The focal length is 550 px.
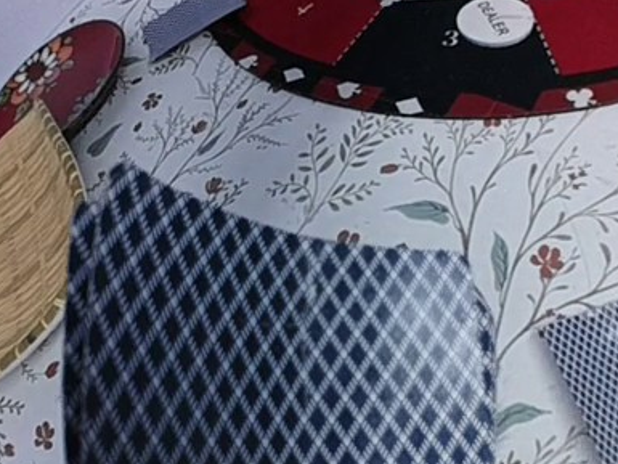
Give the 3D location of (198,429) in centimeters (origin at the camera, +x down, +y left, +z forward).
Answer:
(2.4, 1.4, 6.3)

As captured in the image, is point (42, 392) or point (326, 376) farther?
point (42, 392)

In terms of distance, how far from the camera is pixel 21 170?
0.358m

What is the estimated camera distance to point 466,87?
0.285 meters

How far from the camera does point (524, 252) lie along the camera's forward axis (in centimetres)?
23.0

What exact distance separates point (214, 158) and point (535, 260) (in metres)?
0.192

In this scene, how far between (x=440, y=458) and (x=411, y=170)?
0.701ft

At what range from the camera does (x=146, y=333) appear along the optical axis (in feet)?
0.206

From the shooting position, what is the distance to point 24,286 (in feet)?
1.049

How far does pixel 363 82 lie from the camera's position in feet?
1.023

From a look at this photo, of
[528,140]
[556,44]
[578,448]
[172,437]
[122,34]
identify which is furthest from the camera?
[122,34]

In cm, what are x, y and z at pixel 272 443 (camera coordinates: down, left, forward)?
(2.7, 0.5, 6.6)

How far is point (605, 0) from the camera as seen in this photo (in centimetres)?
28.8

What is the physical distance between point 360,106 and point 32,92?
1.029 feet

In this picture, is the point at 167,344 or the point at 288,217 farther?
the point at 288,217

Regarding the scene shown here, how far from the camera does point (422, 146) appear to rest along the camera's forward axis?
0.277 metres

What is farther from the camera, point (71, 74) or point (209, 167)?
point (71, 74)

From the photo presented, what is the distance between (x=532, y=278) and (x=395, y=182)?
0.279 feet

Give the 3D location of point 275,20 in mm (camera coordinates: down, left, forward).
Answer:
(-152, 25, 373)

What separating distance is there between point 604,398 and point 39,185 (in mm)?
355

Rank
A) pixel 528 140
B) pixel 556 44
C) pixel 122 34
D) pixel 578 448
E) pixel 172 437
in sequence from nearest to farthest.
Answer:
pixel 172 437, pixel 578 448, pixel 528 140, pixel 556 44, pixel 122 34

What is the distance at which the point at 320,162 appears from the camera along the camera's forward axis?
0.964 ft
